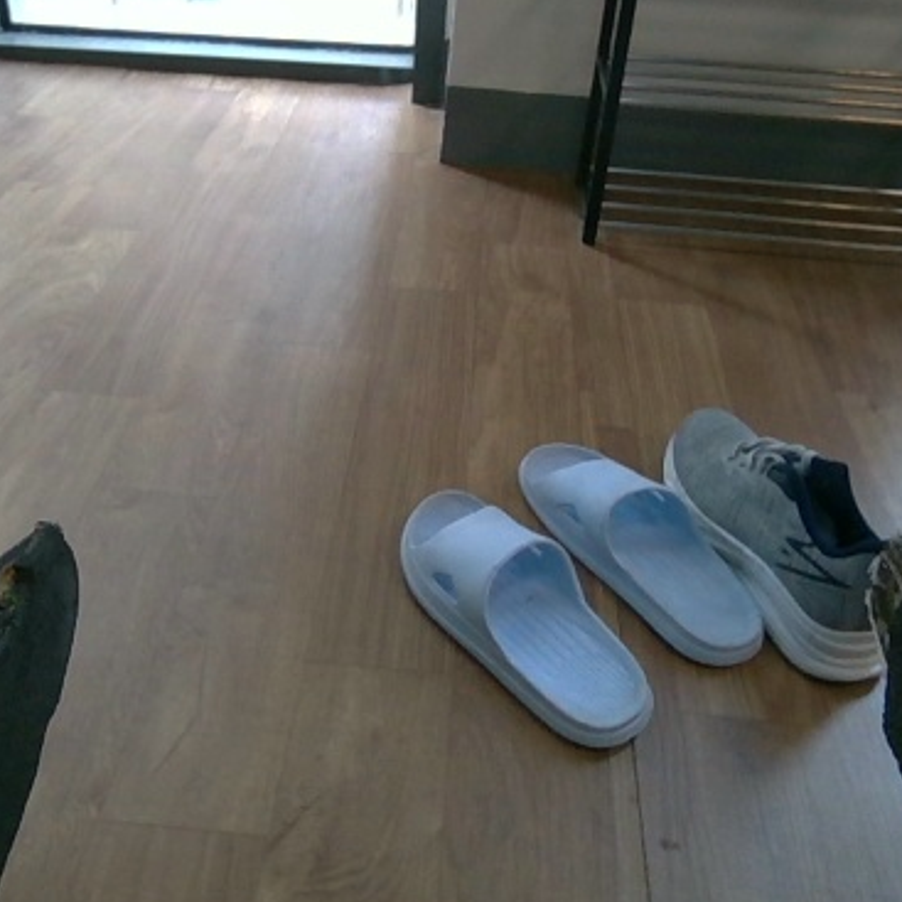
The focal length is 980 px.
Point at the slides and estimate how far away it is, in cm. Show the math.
Position in the image: (524, 613)
Opposite edges: (415, 508), (645, 723)
Apparent size = √((645 − 415)² + (723 − 508)²) = 315 px
Real size ≈ 22.7 cm
Depth = focal length × real size ÷ apparent size = 980 × 22.7 ÷ 315 = 70.6 cm
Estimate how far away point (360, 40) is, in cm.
193.8
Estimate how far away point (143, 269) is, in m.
1.155
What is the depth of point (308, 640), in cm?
70.6
